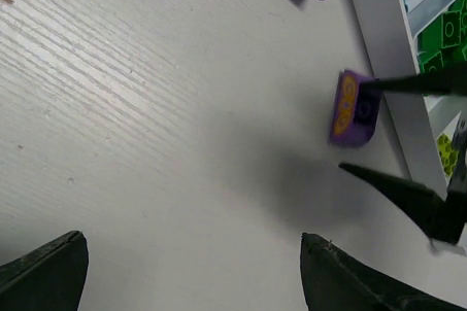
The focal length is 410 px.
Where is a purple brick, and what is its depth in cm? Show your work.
Location: (357, 104)
Opposite edges: (350, 146), (362, 75)
Span in pixels = sqrt((362 - 350)^2 + (146 - 75)^2) = 72 px
Physical span: about 6.0 cm
Depth = focal length * physical span / span in pixels = 410 * 6.0 / 72 = 34.2 cm
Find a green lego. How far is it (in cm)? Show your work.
Location: (442, 33)
Opposite edges: (437, 18), (444, 47)
Span in pixels = sqrt((444 - 437)^2 + (47 - 18)^2) = 30 px
Physical span: about 2.9 cm
Depth = focal length * physical span / span in pixels = 410 * 2.9 / 30 = 39.6 cm
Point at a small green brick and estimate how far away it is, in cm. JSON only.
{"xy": [428, 59], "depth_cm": 36.5}
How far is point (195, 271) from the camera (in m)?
0.304
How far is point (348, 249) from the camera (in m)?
0.391
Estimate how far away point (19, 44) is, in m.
0.222
